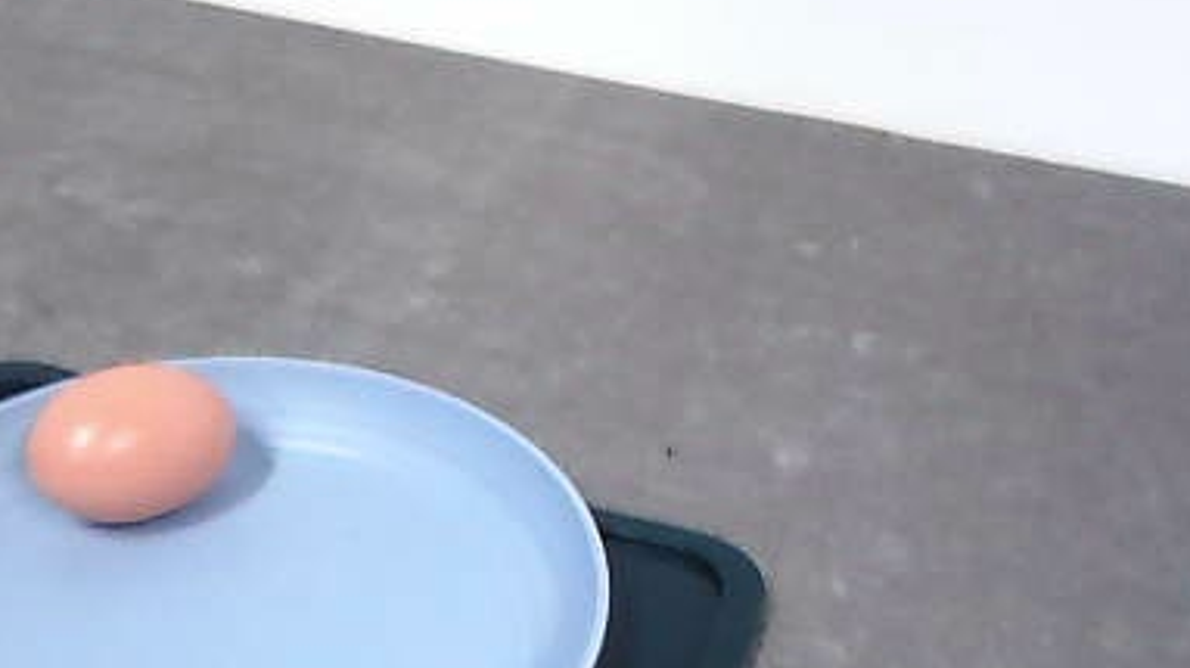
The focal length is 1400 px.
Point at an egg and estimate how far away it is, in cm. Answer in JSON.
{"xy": [132, 439], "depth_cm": 38.0}
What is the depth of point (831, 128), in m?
0.68
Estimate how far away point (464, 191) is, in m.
0.60
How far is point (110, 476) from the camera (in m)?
0.38
